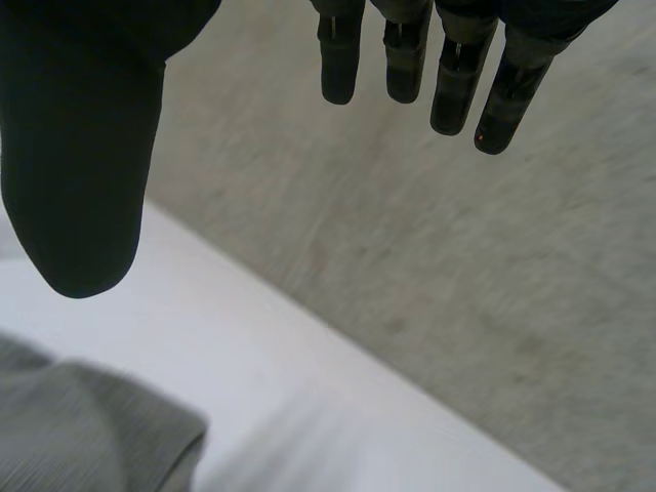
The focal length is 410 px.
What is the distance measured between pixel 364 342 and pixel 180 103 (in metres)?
0.60

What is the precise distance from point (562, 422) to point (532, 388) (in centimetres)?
6.2

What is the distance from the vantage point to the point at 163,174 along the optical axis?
0.85 metres

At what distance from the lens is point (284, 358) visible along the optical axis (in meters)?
0.59

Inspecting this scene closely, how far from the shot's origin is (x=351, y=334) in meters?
0.72

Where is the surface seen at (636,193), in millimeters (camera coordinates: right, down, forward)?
(429, -68, 551)

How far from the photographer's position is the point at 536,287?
604mm

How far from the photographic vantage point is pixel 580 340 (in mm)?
587

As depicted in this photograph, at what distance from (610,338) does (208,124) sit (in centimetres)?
77.4

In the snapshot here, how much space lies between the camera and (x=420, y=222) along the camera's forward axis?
2.169 feet

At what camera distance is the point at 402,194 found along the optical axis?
669 millimetres

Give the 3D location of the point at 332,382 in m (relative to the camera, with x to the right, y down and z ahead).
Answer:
(0.012, 0.203, 0.583)

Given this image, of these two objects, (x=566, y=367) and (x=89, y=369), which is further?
(x=566, y=367)

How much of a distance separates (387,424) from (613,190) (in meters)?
0.45

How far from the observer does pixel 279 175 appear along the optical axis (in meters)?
0.75

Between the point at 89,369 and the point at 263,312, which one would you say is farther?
the point at 263,312

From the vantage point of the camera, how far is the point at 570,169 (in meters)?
0.58

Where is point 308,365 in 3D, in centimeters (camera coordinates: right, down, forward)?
(-2.4, 18.1, 59.6)

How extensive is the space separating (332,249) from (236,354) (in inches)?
10.23

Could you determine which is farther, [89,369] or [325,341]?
[325,341]

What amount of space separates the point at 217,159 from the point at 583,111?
2.042 feet
